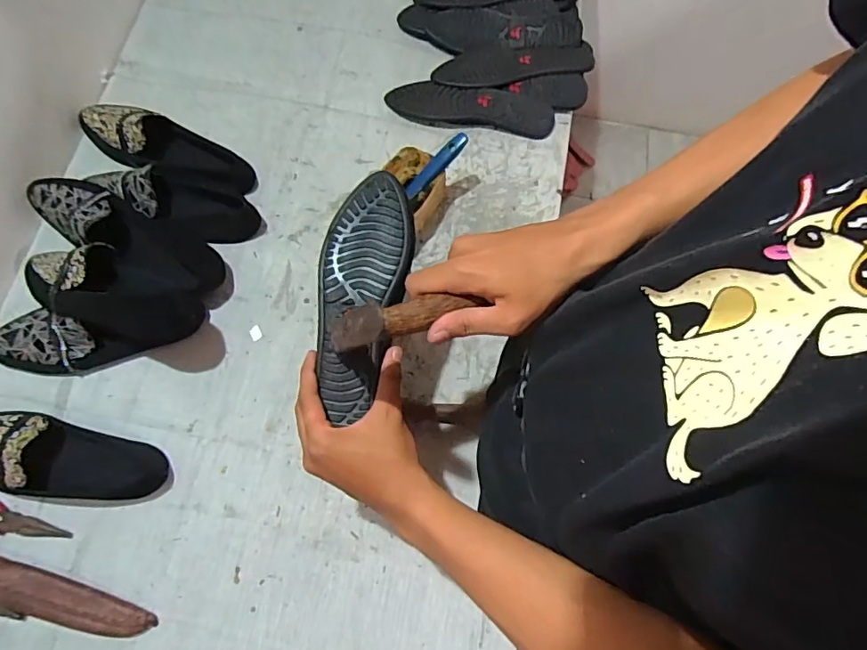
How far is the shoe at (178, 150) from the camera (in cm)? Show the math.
Opposite edges: (79, 122), (253, 170)
Real size parallel to the image plane ≈ 24.3 cm
Size in pixels = √((253 − 79)² + (170 − 122)²) = 180 px
Focal length ≈ 510 px
Depth = focal length × real size ÷ size in pixels = 510 × 24.3 ÷ 180 = 68.8 cm
